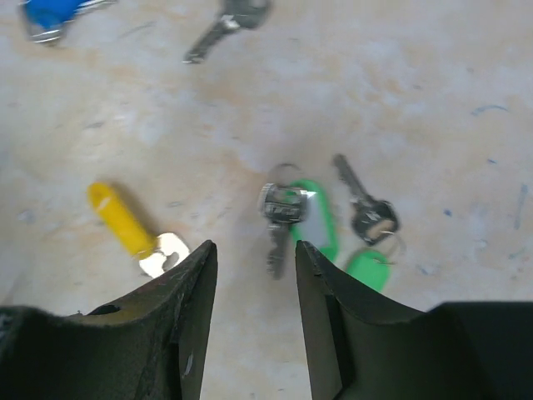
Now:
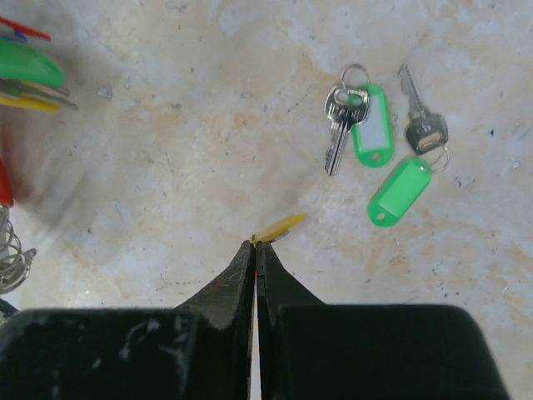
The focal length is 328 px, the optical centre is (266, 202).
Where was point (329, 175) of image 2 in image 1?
[274, 279]
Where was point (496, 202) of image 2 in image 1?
[471, 288]
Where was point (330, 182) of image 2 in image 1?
[276, 285]
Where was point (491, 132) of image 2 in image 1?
[447, 213]
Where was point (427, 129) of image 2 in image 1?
[375, 218]
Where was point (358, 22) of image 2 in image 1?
[281, 117]
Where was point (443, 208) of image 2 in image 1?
[411, 302]
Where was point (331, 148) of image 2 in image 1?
[272, 251]
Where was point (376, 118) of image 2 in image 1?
[316, 215]
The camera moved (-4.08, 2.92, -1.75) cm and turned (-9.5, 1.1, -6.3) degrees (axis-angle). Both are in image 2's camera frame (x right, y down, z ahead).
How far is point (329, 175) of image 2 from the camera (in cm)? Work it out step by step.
Same point in image 1: (274, 279)
Lens distortion: small
Without the rotation = (274, 279) rotated by (9.5, -1.1, 6.3) degrees = (262, 223)
Parallax in x = 262 - 329 = -67 px
Pixels from centre = 262 - 266 = -4 px
Depth = (focal length × move right - pixels from centre × move ahead) / parallax = (328 × (-4.08) - (-4) × (-1.75)) / (-67) = (-1338.24 - 7) / (-67) = -1345.24 / (-67) = 20.1 cm
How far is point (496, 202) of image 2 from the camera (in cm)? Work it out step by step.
Same point in image 1: (471, 288)
Lens distortion: small
Without the rotation = (471, 288) rotated by (9.5, -1.1, 6.3) degrees = (448, 252)
Parallax in y = 252 - 202 = 50 px
Pixels from centre = 252 - 202 = 50 px
Depth = (focal length × move down - pixels from centre × move ahead) / parallax = (328 × 2.92 - 50 × (-1.75)) / 50 = (957.76 - (-87.5)) / 50 = 1045.26 / 50 = 20.9 cm
